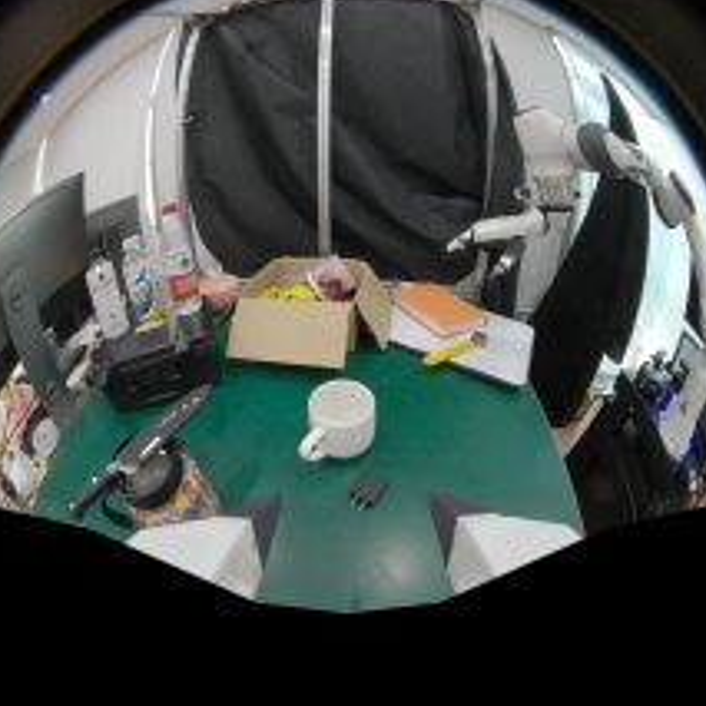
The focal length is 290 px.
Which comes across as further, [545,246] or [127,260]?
[545,246]

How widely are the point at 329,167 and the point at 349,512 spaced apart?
0.802 meters

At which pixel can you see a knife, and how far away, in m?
(144, 449), 0.237 m

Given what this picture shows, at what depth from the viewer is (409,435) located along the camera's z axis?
1.433 ft

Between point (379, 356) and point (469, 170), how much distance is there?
2.145 ft

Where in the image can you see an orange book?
[439, 306]

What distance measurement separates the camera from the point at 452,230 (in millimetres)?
787

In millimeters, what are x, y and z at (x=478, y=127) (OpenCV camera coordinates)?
(386, -683, 603)

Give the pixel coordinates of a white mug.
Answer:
(339, 419)

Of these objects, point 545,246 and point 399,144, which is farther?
point 545,246

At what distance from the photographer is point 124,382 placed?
0.407 m

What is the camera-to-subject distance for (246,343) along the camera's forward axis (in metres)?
0.529

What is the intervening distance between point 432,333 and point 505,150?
58.6 cm

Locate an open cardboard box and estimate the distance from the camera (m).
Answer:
(309, 326), 0.530 m

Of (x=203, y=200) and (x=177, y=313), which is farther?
(x=203, y=200)

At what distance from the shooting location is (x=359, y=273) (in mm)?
745

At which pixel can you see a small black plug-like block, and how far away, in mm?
(366, 488), 339 mm

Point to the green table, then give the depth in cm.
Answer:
(459, 445), 41.6 cm

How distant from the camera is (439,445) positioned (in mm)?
418

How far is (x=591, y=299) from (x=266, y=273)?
4.036ft

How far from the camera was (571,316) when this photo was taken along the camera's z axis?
98.7 cm

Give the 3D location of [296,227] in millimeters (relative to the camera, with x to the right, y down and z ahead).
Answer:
(-181, -409, 866)

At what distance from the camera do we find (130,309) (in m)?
0.527
